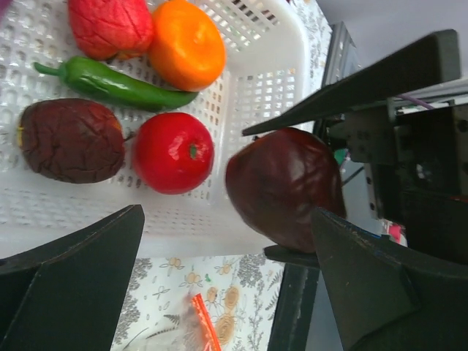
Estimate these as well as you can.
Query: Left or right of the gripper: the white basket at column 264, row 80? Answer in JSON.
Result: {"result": "right"}
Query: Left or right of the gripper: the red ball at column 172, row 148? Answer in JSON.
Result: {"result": "left"}
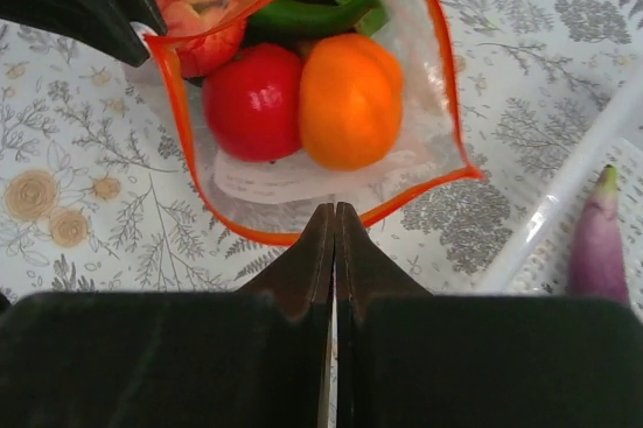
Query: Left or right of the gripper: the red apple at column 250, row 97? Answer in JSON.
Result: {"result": "left"}
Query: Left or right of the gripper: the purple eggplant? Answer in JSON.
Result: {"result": "right"}
